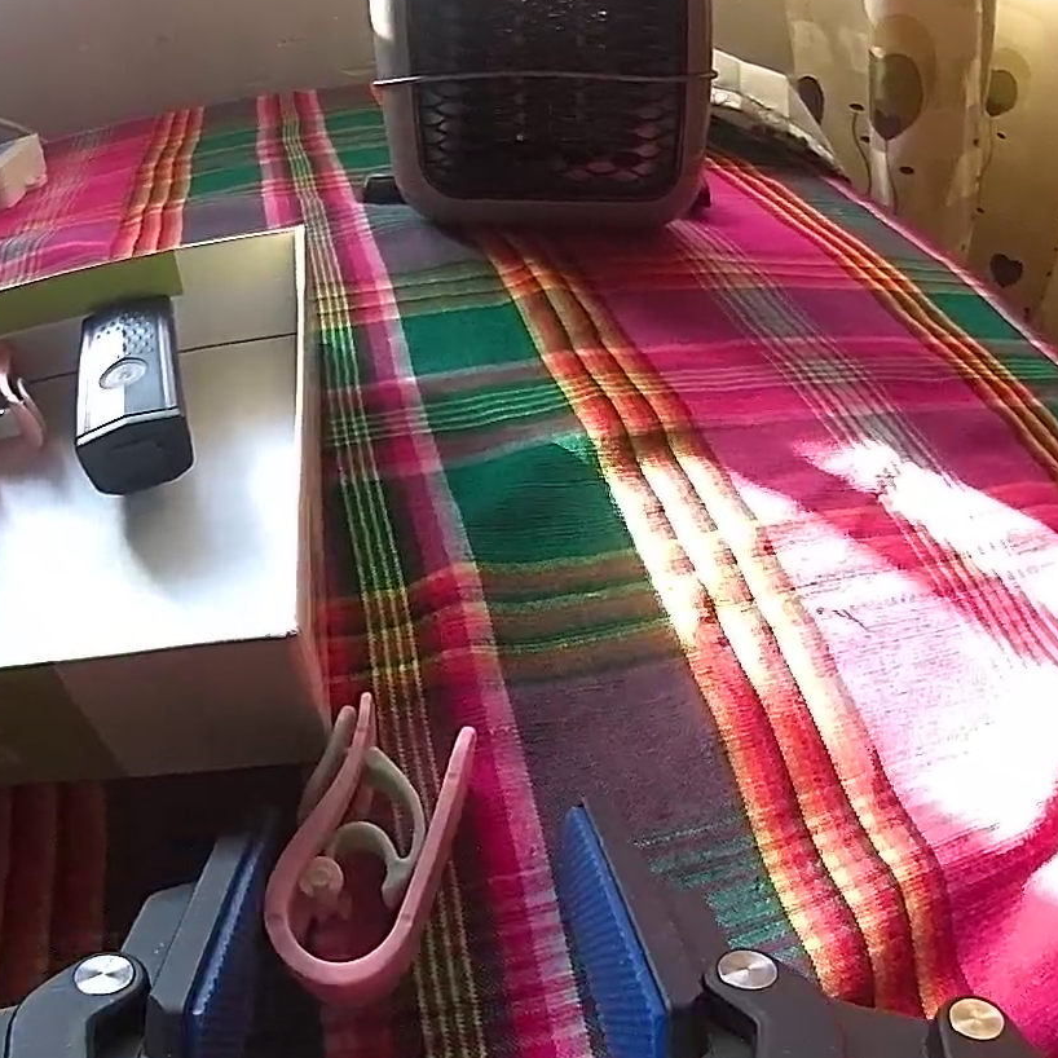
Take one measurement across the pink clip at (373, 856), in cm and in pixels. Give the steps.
Actual span ≈ 2.3 cm
Endpoints: (297, 831), (439, 879)
Apparent span = √((439 − 297)² + (879 − 831)²) = 150 px
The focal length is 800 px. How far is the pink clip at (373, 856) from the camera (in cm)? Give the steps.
Distance from the camera = focal length × actual span / apparent span = 800 × 2.3 / 150 = 12.3 cm
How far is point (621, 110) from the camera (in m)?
0.22
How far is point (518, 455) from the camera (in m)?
0.19
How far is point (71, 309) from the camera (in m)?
0.21
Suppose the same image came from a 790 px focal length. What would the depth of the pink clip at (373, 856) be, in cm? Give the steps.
Distance from the camera = focal length × actual span / apparent span = 790 × 2.3 / 150 = 12.1 cm
